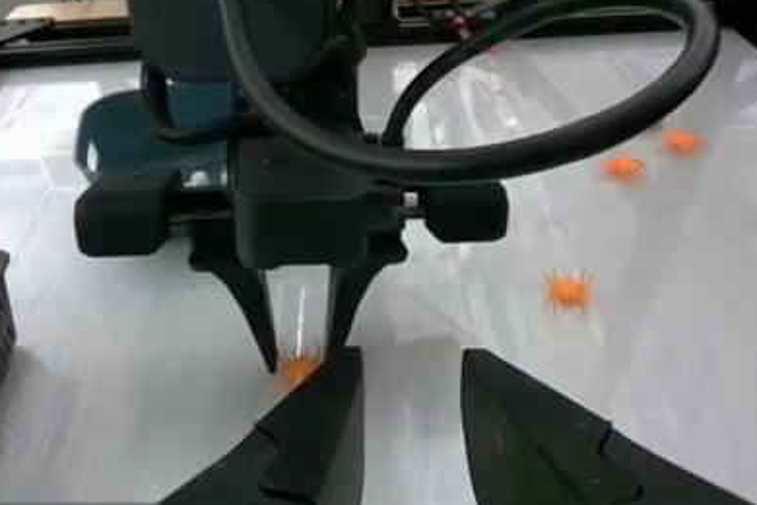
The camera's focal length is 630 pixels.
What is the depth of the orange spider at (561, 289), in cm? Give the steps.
True span ≈ 2.6 cm
Opposite edges: (545, 289), (592, 291)
Span in pixels = sqrt((592 - 545)^2 + (291 - 289)^2) = 47 px
Distance from the camera = focal length * true span / span in pixels = 630 * 2.6 / 47 = 34.9 cm
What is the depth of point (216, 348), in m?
0.336
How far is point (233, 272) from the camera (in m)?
0.283
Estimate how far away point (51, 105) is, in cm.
54.3
